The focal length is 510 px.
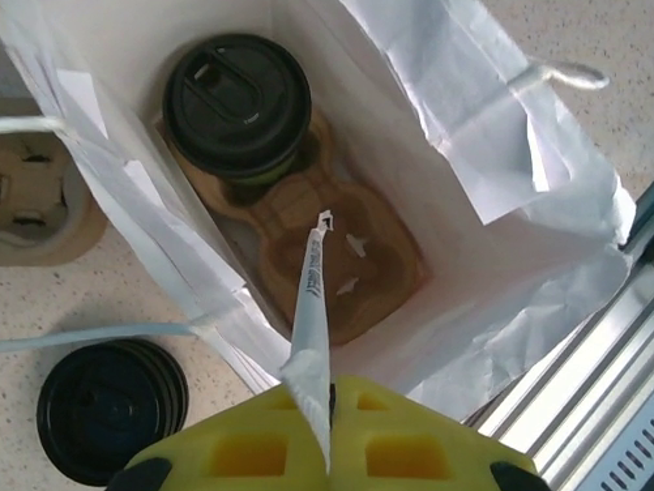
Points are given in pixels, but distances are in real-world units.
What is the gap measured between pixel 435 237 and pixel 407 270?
5.0 centimetres

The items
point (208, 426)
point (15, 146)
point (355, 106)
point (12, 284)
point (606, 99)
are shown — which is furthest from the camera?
point (606, 99)

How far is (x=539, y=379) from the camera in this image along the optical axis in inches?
16.53

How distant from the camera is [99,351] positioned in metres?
0.340

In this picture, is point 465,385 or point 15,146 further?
point 15,146

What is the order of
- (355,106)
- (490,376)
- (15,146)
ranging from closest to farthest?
(490,376)
(355,106)
(15,146)

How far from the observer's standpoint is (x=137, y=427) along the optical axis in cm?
35.3

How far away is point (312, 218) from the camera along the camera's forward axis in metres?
0.376

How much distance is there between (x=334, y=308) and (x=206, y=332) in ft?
0.822

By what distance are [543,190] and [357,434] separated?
0.444 ft

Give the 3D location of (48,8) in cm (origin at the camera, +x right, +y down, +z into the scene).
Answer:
(-11.0, -9.3, 19.3)

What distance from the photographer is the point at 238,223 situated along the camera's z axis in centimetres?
38.5

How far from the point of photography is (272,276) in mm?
375

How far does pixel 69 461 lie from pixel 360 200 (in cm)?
26.3

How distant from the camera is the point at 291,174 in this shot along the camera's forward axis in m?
0.373

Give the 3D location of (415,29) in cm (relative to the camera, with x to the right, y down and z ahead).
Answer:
(3.4, -8.2, 18.9)

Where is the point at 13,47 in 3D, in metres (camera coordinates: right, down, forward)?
(-0.100, -0.063, 0.156)

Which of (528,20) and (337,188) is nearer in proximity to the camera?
(337,188)

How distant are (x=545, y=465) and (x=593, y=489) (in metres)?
0.044

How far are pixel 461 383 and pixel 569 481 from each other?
326mm

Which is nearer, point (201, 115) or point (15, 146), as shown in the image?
point (201, 115)

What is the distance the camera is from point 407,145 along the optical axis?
0.921ft

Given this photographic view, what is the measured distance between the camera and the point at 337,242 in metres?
0.401
